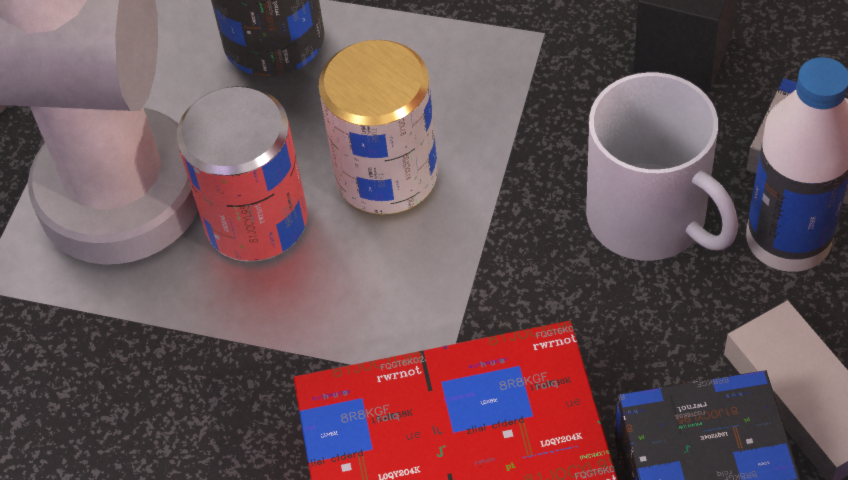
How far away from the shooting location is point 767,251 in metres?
1.087

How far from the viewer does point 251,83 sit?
3.998 feet

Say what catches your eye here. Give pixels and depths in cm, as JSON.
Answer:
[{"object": "bottle", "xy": [802, 171], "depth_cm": 100.2}, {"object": "mug", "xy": [654, 139], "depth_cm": 112.4}]

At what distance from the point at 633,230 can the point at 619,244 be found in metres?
0.024

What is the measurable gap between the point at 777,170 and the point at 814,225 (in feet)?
0.189

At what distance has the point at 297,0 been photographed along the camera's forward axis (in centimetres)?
116.3

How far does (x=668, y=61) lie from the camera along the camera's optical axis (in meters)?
1.173

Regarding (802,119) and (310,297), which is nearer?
(802,119)

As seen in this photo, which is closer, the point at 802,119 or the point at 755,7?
the point at 802,119

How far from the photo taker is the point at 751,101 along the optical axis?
1.179m

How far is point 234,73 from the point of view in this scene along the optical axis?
1225 mm

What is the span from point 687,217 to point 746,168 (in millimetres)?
94

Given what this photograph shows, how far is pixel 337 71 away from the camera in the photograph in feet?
3.530

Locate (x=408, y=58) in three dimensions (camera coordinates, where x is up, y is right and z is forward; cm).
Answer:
(12.2, -1.0, 107.8)

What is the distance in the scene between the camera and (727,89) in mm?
1187

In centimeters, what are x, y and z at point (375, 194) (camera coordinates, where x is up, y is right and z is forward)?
(3.2, -3.4, 111.8)

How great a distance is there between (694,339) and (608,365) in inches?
2.39

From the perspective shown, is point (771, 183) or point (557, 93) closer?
point (771, 183)
